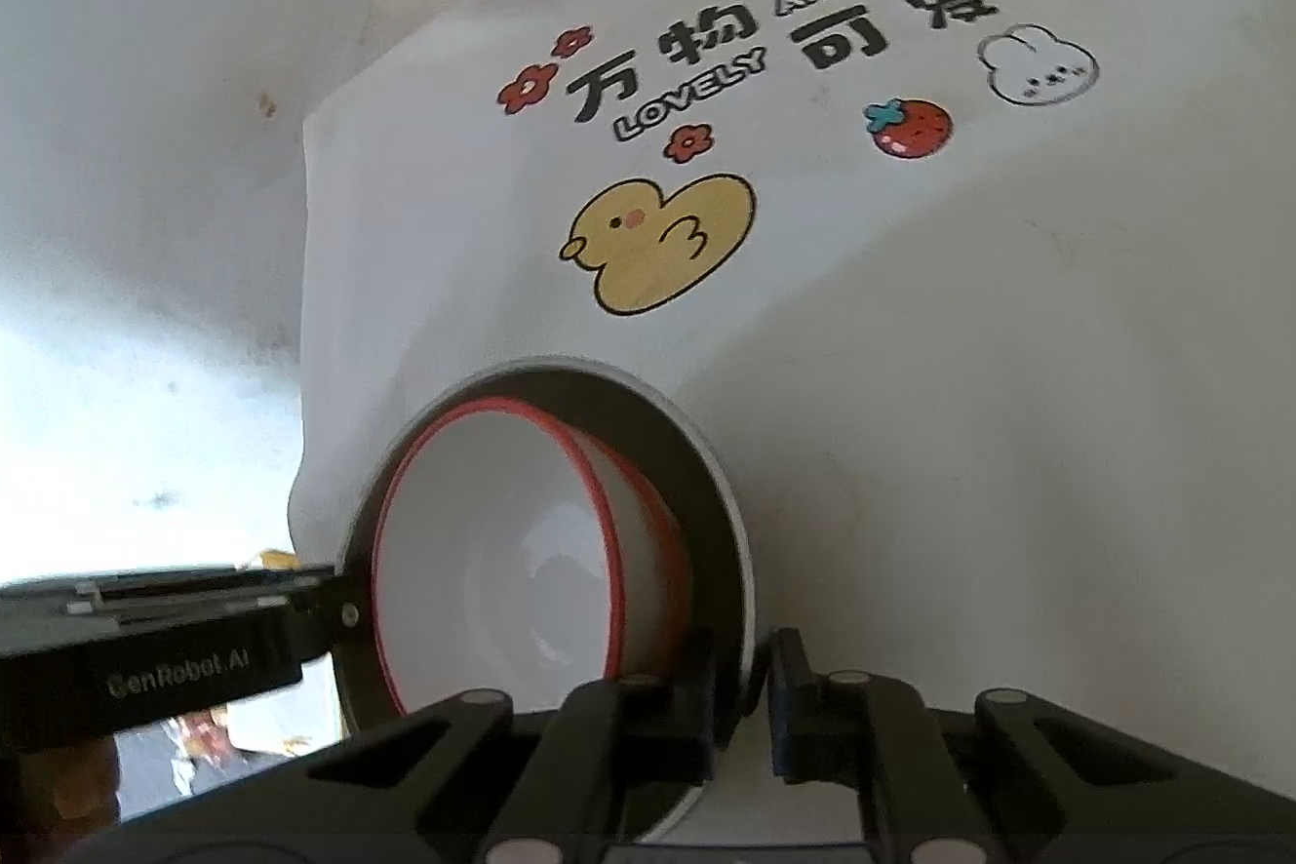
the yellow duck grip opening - 59 millimetres
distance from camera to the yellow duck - 237 millimetres
